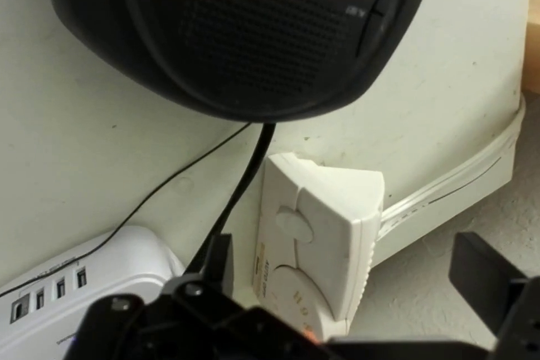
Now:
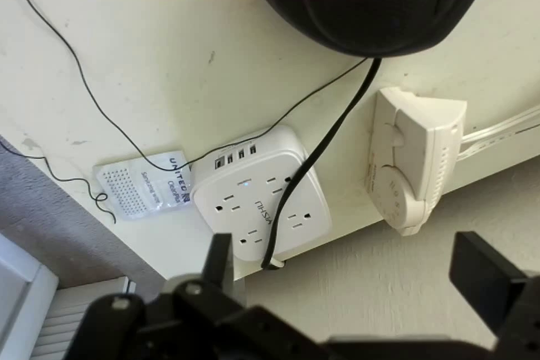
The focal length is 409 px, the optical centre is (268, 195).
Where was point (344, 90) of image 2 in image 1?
[224, 166]
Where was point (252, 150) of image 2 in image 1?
[81, 277]
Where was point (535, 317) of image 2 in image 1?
on the gripper
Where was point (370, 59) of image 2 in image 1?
[260, 124]
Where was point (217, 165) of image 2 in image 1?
[14, 315]
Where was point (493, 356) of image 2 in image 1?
on the gripper
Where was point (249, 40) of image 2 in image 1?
[51, 99]
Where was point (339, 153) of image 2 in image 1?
hidden
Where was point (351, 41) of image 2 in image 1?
[232, 100]
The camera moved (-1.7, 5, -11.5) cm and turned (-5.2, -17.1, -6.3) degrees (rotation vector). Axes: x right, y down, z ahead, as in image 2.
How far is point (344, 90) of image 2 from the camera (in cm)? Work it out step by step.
Same point in image 1: (224, 166)
Lens distortion: small
Without the rotation = (224, 166) rotated by (5.2, 17.1, 6.3) degrees = (353, 130)
Parallax in y = 130 − 90 = 40 px
Pixels from centre = 130 − 195 = -65 px
Depth = (focal length × move down − pixels from centre × move ahead) ÷ parallax = (409 × 5 − (-65) × (-11.5)) ÷ 40 = (2045 − 747.5) ÷ 40 = 1297.5 ÷ 40 = 32.4 cm
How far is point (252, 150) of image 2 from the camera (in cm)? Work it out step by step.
Same point in image 1: (81, 277)
Lens distortion: small
Without the rotation = (81, 277) rotated by (5.2, 17.1, 6.3) degrees = (211, 221)
Parallax in y = 221 − 150 = 71 px
Pixels from centre = 221 − 195 = 26 px
Depth = (focal length × move down − pixels from centre × move ahead) ÷ parallax = (409 × 5 − 26 × (-11.5)) ÷ 71 = (2045 − (-299)) ÷ 71 = 2344 ÷ 71 = 33.0 cm
